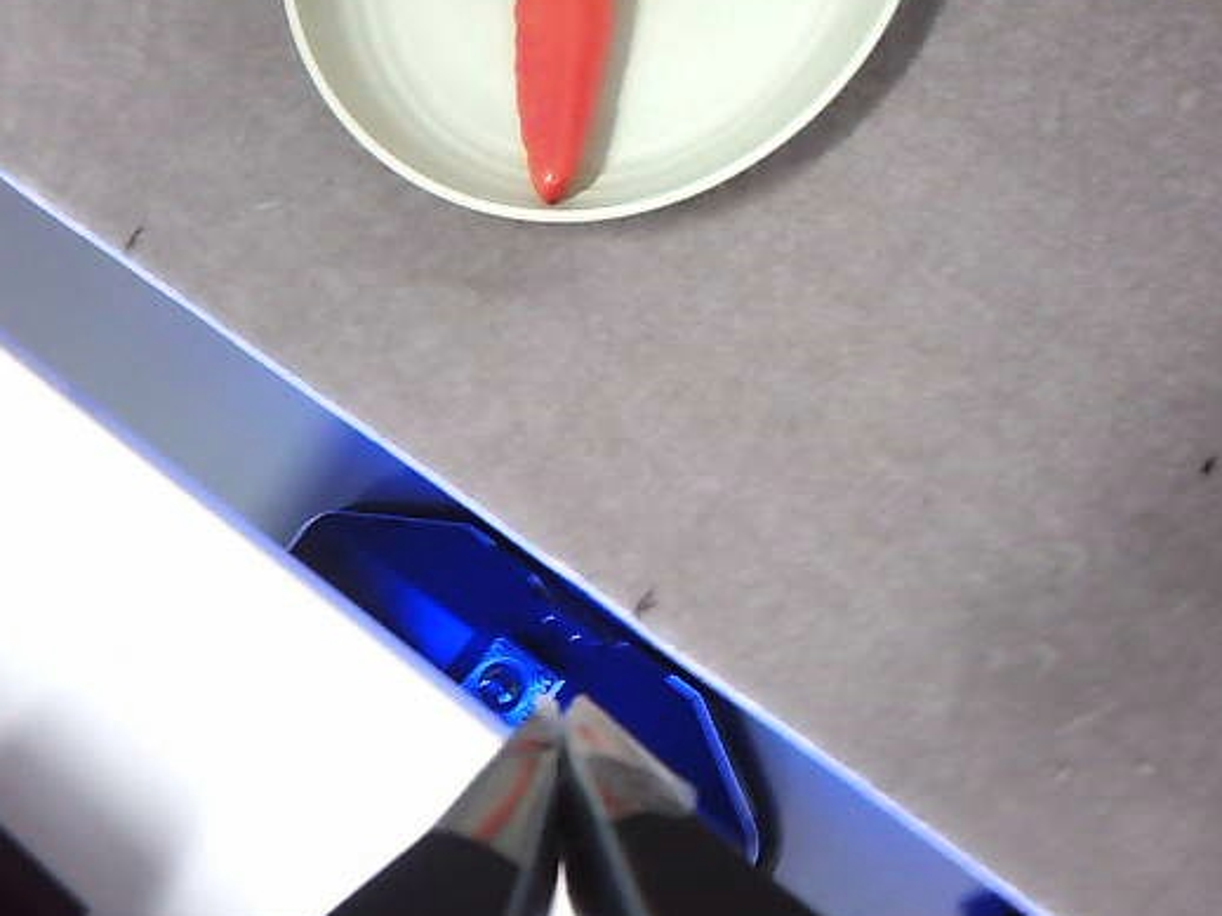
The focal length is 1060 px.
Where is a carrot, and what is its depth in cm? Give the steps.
Location: (563, 74)
Opposite edges: (516, 85), (599, 85)
Size in pixels = 599 - 516 = 83 px
Actual size ≈ 2.6 cm
Depth = focal length * actual size / size in pixels = 1060 * 2.6 / 83 = 33.2 cm
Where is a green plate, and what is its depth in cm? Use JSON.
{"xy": [733, 85], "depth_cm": 33.1}
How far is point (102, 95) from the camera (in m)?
0.380
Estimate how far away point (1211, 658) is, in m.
0.295
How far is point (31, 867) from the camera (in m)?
0.362
